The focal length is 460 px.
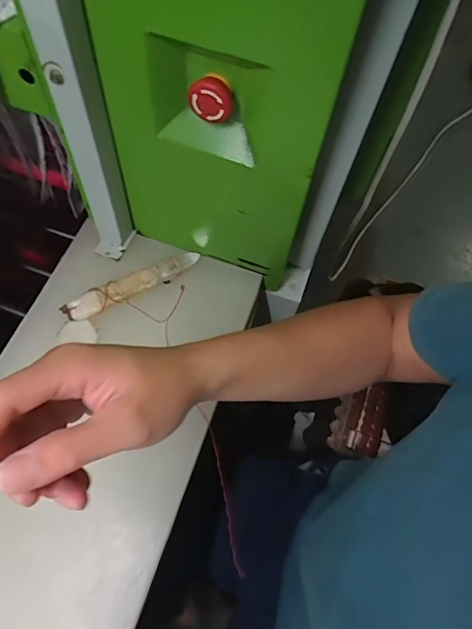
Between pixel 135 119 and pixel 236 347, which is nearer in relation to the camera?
pixel 236 347

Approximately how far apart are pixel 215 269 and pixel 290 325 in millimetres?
198

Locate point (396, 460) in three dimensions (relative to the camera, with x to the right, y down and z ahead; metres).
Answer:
(0.124, 0.112, 0.350)

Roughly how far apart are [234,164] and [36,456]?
29.9 cm

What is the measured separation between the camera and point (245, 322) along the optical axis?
1.924 ft

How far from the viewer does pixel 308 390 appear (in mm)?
419

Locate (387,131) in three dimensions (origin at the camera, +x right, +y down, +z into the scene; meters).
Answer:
(0.195, -0.235, 0.587)

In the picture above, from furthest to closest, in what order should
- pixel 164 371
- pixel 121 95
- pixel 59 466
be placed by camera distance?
1. pixel 121 95
2. pixel 164 371
3. pixel 59 466

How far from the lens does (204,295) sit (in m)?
0.563

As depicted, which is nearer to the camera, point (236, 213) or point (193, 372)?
point (193, 372)

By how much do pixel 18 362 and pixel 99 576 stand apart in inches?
9.45

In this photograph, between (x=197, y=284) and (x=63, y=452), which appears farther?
(x=197, y=284)

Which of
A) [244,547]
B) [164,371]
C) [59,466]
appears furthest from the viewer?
[244,547]

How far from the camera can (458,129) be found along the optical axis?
5.829 ft

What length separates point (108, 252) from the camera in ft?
1.834

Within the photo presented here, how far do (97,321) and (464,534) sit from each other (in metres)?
0.403

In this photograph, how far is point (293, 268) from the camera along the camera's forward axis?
0.605 metres

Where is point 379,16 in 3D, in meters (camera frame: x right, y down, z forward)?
(0.131, -0.273, 0.416)

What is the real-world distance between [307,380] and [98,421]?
208 millimetres

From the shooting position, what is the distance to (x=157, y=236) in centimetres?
57.8

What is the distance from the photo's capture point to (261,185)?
43.2cm

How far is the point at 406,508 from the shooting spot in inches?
12.10

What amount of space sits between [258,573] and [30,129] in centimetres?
55.7
